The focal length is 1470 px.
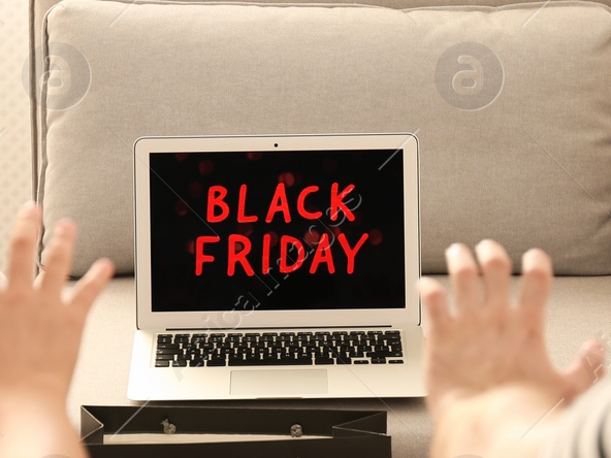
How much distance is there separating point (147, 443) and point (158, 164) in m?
0.48

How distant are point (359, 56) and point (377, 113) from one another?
9 centimetres

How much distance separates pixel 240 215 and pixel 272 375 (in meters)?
0.22

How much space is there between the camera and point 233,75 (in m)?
2.05

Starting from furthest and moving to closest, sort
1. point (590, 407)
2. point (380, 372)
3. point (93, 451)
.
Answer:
point (380, 372)
point (93, 451)
point (590, 407)

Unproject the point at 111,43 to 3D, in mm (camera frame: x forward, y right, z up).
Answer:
(2066, -272, 259)

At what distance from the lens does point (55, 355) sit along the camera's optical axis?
0.83 metres

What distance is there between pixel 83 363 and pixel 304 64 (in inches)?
21.0

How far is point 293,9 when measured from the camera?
2.13 meters

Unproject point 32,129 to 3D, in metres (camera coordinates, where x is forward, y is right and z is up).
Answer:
(2.27, -0.42, 0.15)

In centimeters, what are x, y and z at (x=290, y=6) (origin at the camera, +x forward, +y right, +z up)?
(217, -2, 33)

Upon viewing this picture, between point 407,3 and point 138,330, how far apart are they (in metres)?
0.68

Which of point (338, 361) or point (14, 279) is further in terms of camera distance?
point (338, 361)

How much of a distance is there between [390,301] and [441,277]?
25 cm

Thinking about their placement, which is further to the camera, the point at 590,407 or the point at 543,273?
the point at 543,273

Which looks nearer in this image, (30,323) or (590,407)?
(590,407)

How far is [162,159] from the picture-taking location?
73.0 inches

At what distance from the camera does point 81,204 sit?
2.05 meters

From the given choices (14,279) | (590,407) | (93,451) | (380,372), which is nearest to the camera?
(590,407)

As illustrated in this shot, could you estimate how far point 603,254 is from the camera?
83.0 inches

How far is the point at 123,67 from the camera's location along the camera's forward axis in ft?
6.75

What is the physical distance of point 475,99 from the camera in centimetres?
207

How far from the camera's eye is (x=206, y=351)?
5.93 ft
